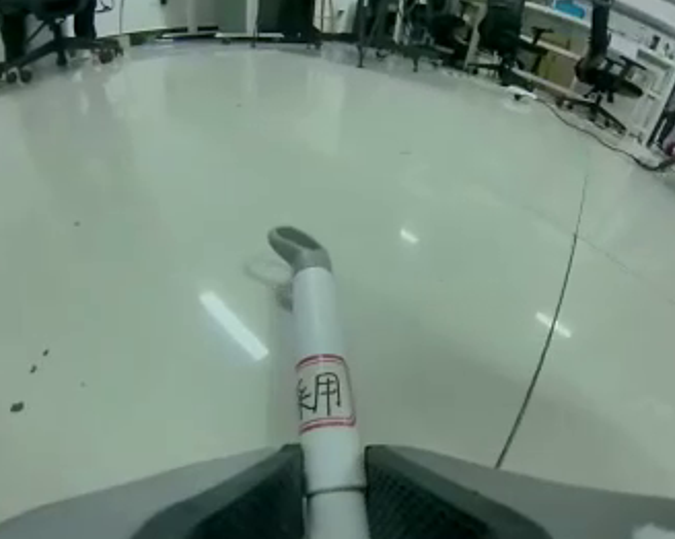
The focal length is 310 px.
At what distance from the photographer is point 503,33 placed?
7.395 ft

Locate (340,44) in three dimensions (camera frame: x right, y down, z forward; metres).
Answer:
(0.029, -1.588, 1.946)

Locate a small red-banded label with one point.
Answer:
(320, 391)

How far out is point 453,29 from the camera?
8.703 ft

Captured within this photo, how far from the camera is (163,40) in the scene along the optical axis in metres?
2.23

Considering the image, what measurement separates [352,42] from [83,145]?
212.1cm

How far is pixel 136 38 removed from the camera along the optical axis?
2074mm

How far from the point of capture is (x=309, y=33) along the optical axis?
93.90 inches

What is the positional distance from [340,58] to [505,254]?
1634 millimetres

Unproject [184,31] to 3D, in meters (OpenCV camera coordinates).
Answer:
(-1.378, -2.221, 2.324)

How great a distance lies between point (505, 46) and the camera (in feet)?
7.55

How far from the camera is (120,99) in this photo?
52.1cm

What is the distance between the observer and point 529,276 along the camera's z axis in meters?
0.25
